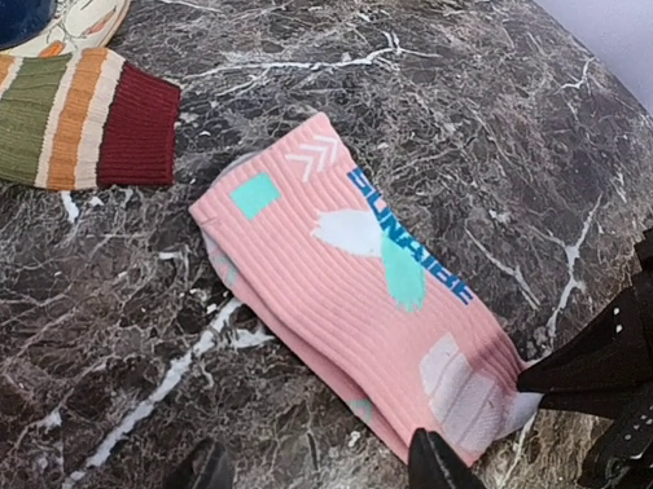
**Question:** If this photo were mirrored left-to-right, would the pink sock at column 391, row 329 then appear to the left of the striped sock at column 78, row 120?
**Answer:** yes

**Question:** Shifting the striped sock at column 78, row 120 which way, left or right in the camera view, would widen the horizontal gap between it and the pink sock at column 391, row 329?
**Answer:** left

